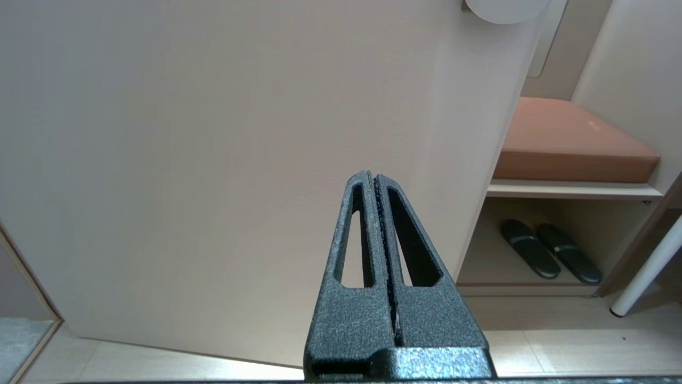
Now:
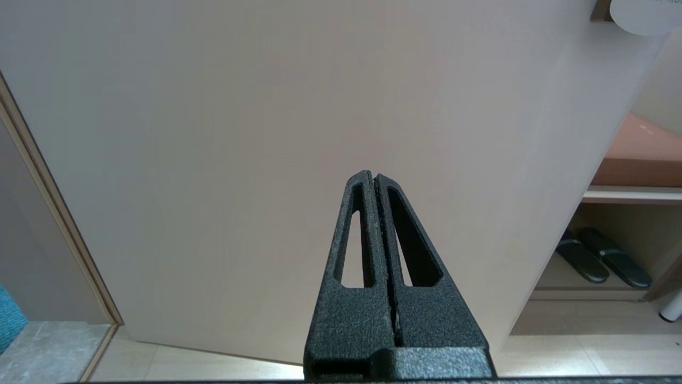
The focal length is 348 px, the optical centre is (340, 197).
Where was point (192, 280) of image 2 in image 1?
[122, 275]
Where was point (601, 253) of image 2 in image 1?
[555, 249]
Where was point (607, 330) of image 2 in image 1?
[556, 326]
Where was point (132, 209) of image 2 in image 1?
[51, 204]
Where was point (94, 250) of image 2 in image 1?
[21, 245]
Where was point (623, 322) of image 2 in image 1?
[573, 318]
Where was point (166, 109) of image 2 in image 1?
[66, 103]
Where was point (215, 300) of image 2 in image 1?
[148, 295]
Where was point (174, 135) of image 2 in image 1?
[79, 129]
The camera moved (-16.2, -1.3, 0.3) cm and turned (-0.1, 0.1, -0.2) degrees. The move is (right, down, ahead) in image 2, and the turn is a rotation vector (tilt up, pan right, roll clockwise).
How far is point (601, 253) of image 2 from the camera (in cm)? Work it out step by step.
Match in image 1: (555, 249)
Lens distortion: small
Without the rotation = (555, 249) rotated by (0.1, -0.1, 0.2) degrees = (554, 249)
Parallax in x = 554 - 601 = -47 px
Pixels from centre = 554 - 340 = 214 px
Depth = (focal length * move right - pixels from centre * move ahead) / parallax = (348 * (-16.2) - 214 * 0.3) / (-47) = (-5637.6 - 64.2) / (-47) = -5701.8 / (-47) = 121.3 cm
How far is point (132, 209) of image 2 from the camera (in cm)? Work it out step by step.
Match in image 1: (51, 204)
Lens distortion: small
Without the rotation = (51, 204) rotated by (0.1, -0.1, 0.2) degrees = (50, 202)
Parallax in x = 50 - 132 = -82 px
Pixels from centre = 50 - 340 = -290 px
Depth = (focal length * move right - pixels from centre * move ahead) / parallax = (348 * (-16.2) - (-290) * 0.3) / (-82) = (-5637.6 - (-87)) / (-82) = -5550.6 / (-82) = 67.7 cm
